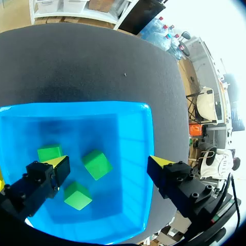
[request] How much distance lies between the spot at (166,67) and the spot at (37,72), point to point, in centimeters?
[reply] 31.0 centimeters
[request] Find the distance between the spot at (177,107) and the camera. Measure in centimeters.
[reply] 26.5 centimeters
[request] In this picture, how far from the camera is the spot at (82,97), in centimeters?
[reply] 15.6 centimeters
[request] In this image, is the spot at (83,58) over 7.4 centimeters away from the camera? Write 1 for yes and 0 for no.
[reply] 1
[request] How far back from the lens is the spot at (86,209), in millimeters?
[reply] 142 millimeters
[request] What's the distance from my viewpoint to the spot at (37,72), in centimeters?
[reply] 12.0 centimeters
